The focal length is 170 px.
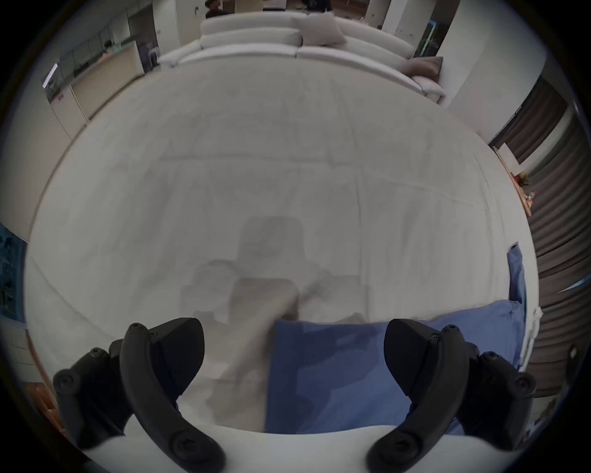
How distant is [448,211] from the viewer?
179 mm
